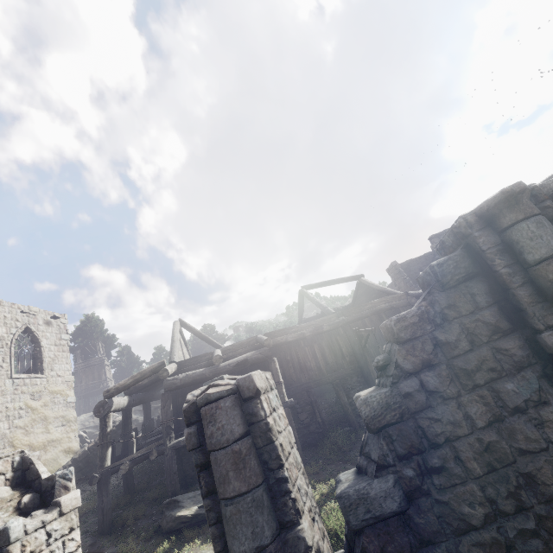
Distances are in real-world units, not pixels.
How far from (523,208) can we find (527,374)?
2.39 metres

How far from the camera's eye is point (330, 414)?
1686cm

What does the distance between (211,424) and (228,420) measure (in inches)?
10.0

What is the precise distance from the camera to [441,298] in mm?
4395

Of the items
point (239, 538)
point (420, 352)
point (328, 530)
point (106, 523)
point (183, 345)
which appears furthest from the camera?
point (183, 345)

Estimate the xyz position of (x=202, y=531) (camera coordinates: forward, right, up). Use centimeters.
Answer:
(816, -218, -753)

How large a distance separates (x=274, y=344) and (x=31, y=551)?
34.8 ft

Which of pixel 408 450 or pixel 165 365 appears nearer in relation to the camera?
pixel 408 450

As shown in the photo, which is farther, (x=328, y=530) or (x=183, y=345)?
(x=183, y=345)

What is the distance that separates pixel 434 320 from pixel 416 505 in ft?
8.31

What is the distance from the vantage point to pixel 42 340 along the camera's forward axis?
682 inches

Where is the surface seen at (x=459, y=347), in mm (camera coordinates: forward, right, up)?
(4145, 2739, -1069)

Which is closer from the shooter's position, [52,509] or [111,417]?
[52,509]

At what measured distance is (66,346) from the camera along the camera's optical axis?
18844mm

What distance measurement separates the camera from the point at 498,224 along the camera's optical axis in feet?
14.0

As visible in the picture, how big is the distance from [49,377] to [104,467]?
10.3m

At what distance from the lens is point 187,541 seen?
26.1 ft

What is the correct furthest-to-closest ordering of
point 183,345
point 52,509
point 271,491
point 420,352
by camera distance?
1. point 183,345
2. point 52,509
3. point 420,352
4. point 271,491

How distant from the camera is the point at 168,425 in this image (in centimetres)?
1058

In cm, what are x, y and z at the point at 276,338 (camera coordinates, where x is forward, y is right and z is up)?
(1463, -2, -327)

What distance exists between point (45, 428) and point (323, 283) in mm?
19138

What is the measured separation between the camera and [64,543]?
16.8 feet

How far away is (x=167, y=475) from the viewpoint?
9.93 metres
